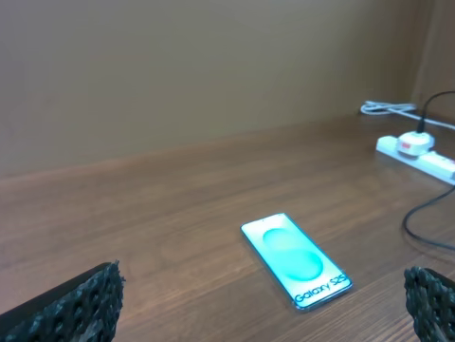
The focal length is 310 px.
- If they were exactly equal in size, which would fill more of the frame: the phone or the plug?
= the phone
- With two side-by-side cameras at this spot, which would have the bigger pixel offset between views: the plug or the phone?
= the phone
- When the phone is dragged toward the photo's centre, which side of it leads, right or left?
= left
- Wedging a spacer between the plug and the phone, should it be placed just right or left of the plug in the image?
= left
